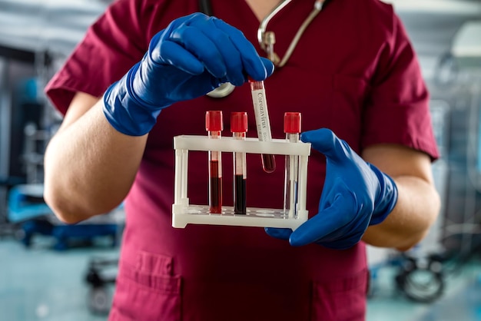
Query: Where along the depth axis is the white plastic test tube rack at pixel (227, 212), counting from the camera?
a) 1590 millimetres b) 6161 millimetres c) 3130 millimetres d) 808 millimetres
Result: d
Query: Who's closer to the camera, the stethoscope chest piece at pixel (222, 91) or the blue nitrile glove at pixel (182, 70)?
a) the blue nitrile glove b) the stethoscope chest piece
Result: a
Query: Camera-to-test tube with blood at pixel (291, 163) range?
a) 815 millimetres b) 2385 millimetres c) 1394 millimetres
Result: a
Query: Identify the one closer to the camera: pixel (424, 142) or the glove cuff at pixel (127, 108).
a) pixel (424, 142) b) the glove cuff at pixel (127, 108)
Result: b
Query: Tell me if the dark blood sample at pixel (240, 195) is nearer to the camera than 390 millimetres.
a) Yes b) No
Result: b
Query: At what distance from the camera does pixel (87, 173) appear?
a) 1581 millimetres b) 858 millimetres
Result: b
